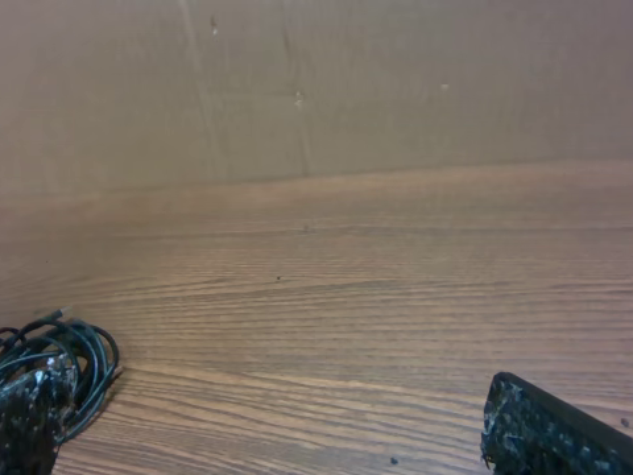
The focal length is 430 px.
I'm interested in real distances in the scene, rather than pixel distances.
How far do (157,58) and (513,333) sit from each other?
0.573 metres

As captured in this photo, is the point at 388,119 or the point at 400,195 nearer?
the point at 400,195

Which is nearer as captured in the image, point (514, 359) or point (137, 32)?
point (514, 359)

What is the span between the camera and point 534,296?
0.365 m

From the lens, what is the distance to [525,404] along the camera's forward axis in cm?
8.5

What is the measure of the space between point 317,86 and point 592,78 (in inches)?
12.78

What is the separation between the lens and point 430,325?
35.1cm

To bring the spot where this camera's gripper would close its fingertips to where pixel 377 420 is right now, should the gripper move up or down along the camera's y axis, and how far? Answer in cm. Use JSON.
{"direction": "down", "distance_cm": 8.5}

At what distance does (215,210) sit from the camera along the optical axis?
1.957 ft

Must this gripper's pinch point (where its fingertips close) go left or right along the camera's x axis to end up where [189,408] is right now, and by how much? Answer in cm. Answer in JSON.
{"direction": "left", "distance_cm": 8.5}

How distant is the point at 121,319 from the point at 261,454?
217mm

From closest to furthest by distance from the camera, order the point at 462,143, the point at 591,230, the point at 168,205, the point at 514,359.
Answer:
the point at 514,359, the point at 591,230, the point at 462,143, the point at 168,205

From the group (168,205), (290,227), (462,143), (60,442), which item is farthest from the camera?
(168,205)

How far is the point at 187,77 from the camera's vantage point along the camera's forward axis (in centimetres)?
60.9

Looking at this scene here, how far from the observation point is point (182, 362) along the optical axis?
13.78 inches

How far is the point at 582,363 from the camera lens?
0.302 meters

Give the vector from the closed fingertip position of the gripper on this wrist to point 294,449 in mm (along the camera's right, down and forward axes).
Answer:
(-6, 100, 177)

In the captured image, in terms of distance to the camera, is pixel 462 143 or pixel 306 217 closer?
pixel 306 217

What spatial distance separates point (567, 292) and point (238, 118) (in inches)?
18.47

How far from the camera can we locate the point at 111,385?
337 mm

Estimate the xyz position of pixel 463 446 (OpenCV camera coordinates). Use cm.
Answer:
(8.7, 12.4, 26.2)

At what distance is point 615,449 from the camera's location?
6.6 cm

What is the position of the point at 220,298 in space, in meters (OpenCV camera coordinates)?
(-0.095, 0.060, 0.417)

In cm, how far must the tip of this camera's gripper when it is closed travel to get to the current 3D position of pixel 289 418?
21.7

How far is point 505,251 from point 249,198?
13.54 inches

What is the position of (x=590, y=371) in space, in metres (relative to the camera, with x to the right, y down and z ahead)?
(0.179, 0.088, 0.296)

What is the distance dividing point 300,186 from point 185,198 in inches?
7.21
